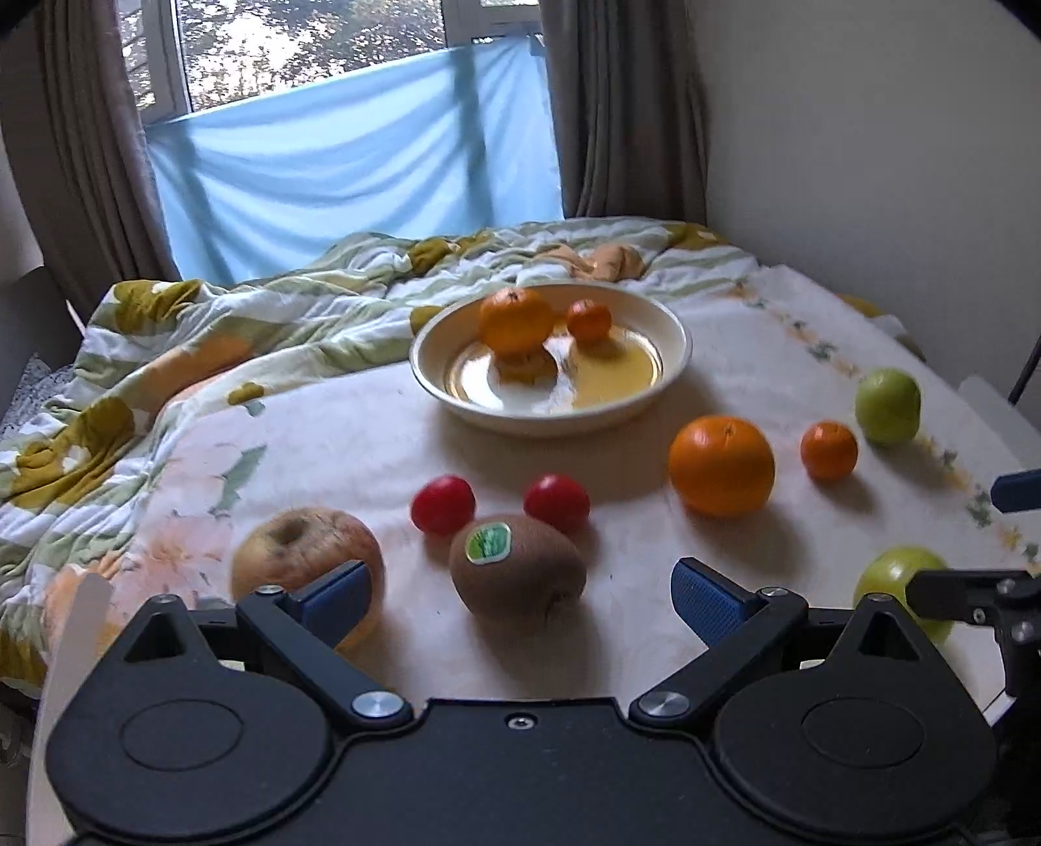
Query: If the kiwi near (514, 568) were pushed straight away from the green apple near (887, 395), which way would it move from the camera's view, right or left?
Result: Left
Query: To move the green apple farther from the middle of the picture, which way would it have to go, right or left?
Result: Right
